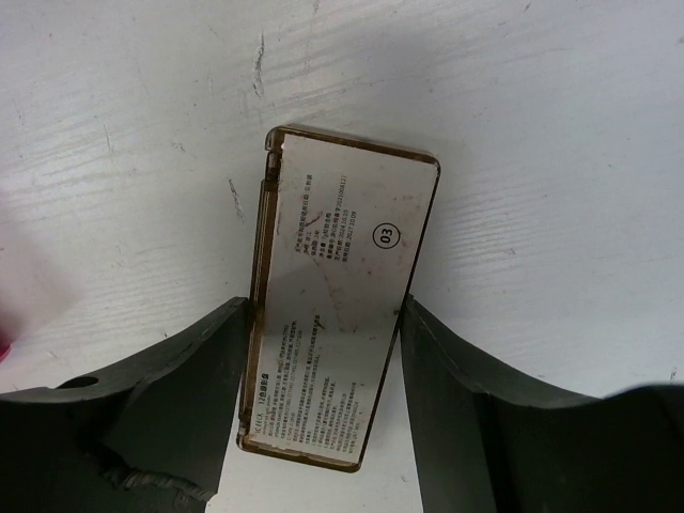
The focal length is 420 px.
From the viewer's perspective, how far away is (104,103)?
131 mm

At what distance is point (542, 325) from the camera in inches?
5.82

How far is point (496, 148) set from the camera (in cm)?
12.6

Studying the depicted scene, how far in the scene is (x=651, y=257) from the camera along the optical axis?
0.442 ft

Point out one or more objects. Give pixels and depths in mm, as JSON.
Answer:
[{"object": "flat tan compact", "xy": [342, 246], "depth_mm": 132}]

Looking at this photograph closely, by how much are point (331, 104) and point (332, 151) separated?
0.016 metres

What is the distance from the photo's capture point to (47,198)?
0.145 meters

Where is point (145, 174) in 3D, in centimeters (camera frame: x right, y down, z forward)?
(-6.5, -2.9, 13.9)

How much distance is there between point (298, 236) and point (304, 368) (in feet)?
0.163

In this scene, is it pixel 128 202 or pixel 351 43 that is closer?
pixel 351 43

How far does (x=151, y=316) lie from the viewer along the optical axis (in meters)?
0.161

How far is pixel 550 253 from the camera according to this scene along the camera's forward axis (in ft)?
0.450

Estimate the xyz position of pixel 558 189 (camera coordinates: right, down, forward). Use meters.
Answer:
(0.067, -0.023, 0.129)

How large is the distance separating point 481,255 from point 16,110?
0.159 m

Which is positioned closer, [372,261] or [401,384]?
[372,261]

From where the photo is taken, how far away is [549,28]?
112mm

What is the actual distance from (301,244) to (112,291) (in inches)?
3.16
